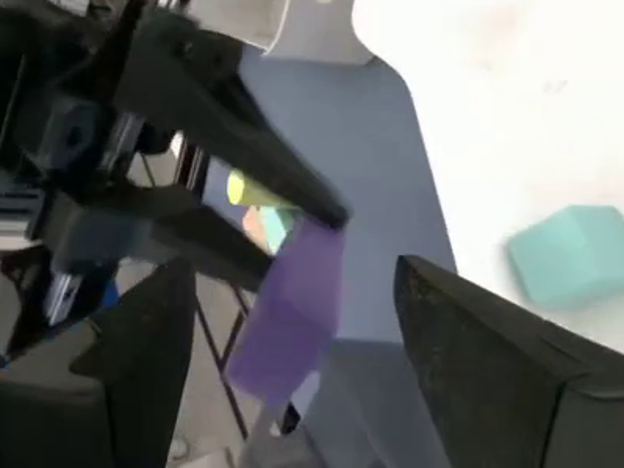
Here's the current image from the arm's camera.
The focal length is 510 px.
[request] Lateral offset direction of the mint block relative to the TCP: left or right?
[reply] Right
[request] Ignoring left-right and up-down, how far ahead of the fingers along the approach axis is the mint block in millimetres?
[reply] Approximately 62 mm
